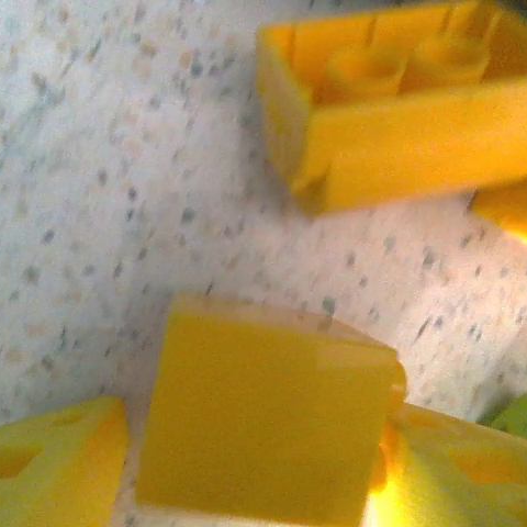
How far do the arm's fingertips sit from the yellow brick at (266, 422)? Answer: 24 mm
